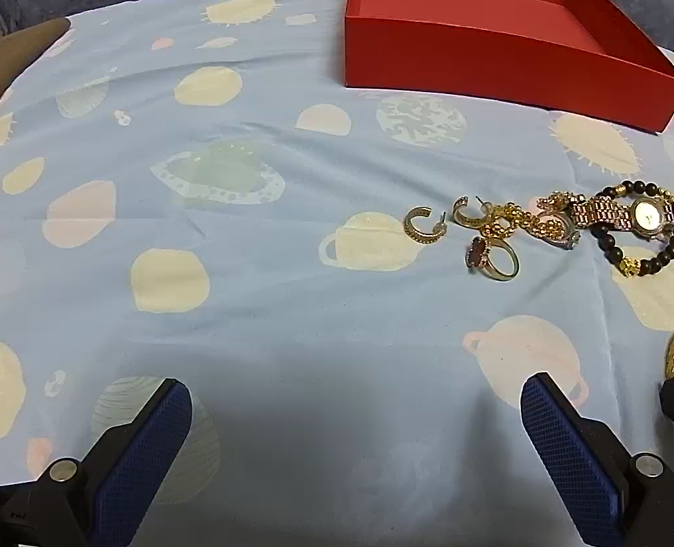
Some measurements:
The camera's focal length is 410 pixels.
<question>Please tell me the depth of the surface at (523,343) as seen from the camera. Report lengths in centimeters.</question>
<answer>About 14.6 centimeters.</answer>
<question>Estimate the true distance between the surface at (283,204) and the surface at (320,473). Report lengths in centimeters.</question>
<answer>About 11.4 centimeters.</answer>
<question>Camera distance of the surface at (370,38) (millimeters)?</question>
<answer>About 204 millimeters.</answer>
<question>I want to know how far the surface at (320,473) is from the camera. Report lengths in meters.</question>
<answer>About 0.123 meters.</answer>
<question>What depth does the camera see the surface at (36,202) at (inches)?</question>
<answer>About 7.4 inches.</answer>
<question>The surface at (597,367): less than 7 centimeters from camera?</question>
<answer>Nope.</answer>
